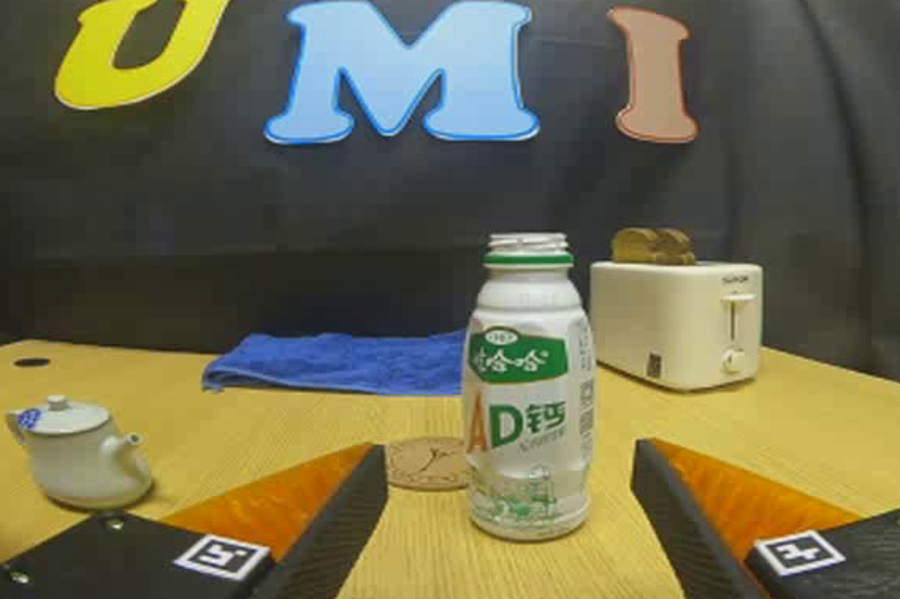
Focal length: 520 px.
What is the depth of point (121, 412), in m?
0.39
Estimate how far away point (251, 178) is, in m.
0.62
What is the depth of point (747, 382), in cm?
49.8
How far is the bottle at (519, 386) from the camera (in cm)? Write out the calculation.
Real size ~ 5.9 cm
Opposite edges: (463, 386), (593, 386)
Size in the image = 593 - 463 = 130 px
Depth = focal length * real size / size in the image = 520 * 5.9 / 130 = 23.6 cm
